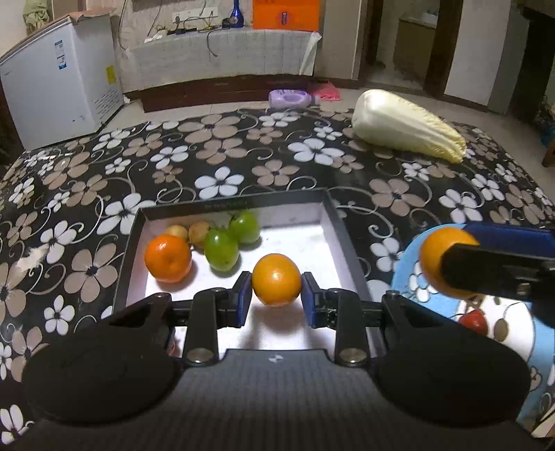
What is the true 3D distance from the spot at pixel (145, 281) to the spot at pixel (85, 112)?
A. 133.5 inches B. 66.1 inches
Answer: B. 66.1 inches
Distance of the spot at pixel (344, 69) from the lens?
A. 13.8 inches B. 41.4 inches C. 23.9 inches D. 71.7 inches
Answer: D. 71.7 inches
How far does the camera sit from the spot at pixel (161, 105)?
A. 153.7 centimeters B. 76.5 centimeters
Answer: A. 153.7 centimeters
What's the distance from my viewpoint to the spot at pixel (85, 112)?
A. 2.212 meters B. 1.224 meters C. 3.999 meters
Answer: B. 1.224 meters
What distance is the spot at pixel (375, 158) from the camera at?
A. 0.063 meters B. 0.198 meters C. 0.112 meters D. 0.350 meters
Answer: D. 0.350 meters
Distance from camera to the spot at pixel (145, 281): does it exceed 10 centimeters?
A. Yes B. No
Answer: A. Yes
